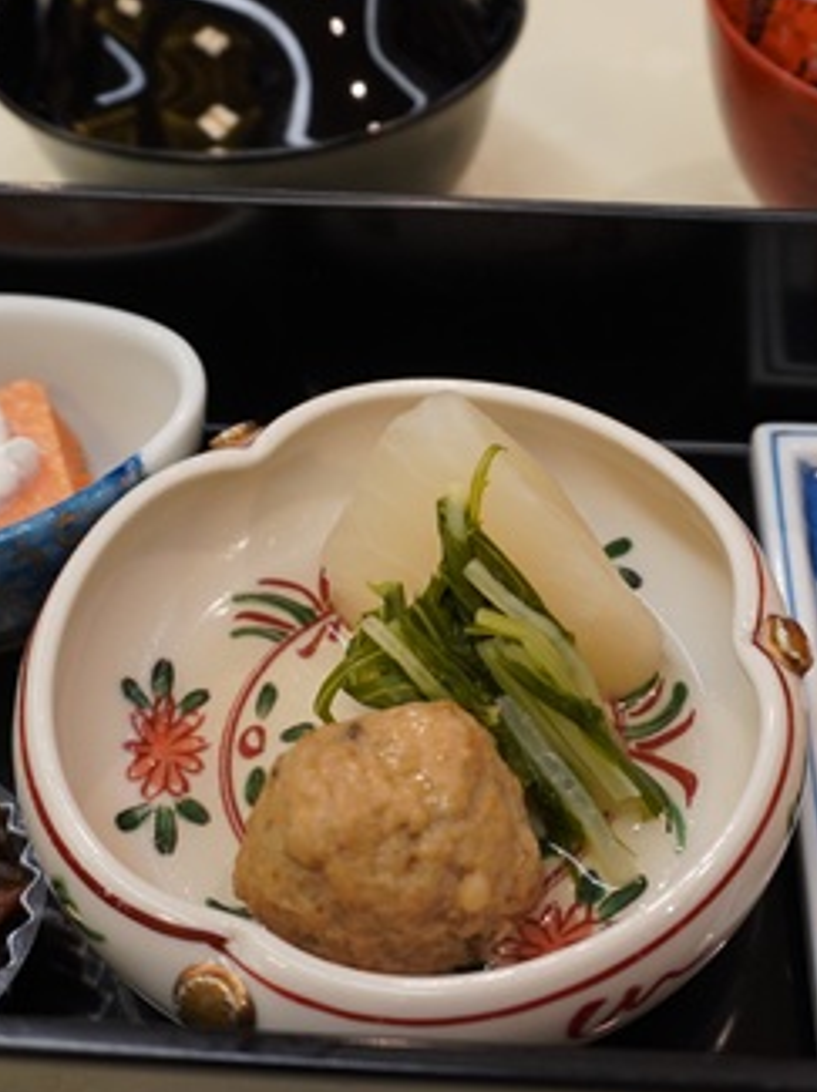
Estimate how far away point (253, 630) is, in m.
0.194
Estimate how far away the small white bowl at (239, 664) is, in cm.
21.8
